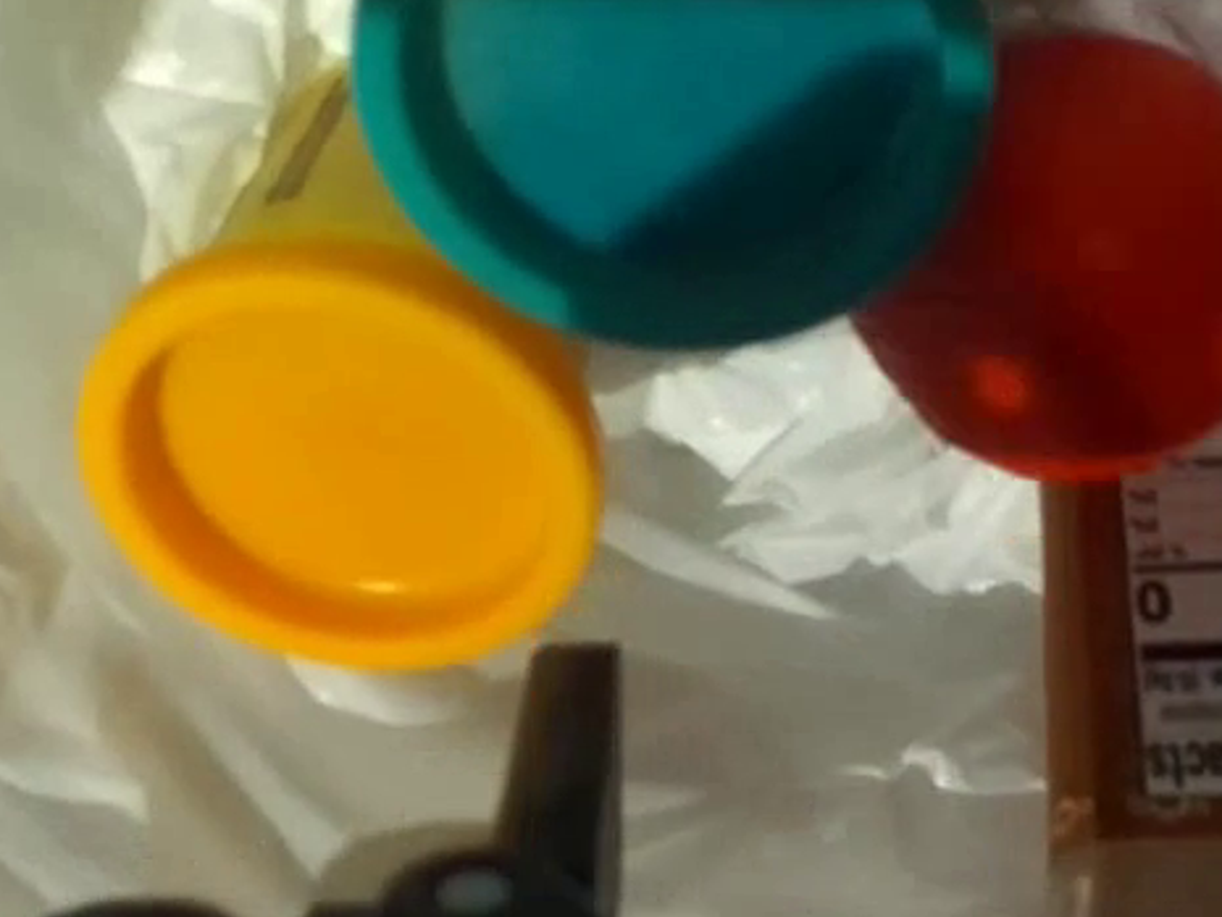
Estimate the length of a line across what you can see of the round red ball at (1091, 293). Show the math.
Physical span ≈ 4.2 cm
Opposite edges: (1001, 467), (1207, 71)
Span in pixels = sqrt((1207 - 1001)^2 + (467 - 71)^2) = 446 px
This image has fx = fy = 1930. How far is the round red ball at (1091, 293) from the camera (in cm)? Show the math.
Depth = focal length * physical span / span in pixels = 1930 * 4.2 / 446 = 18.2 cm
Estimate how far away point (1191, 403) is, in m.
0.175
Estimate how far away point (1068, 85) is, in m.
0.177
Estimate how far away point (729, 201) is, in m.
0.163
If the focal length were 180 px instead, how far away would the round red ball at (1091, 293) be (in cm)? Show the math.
Depth = focal length * physical span / span in pixels = 180 * 4.2 / 446 = 1.7 cm
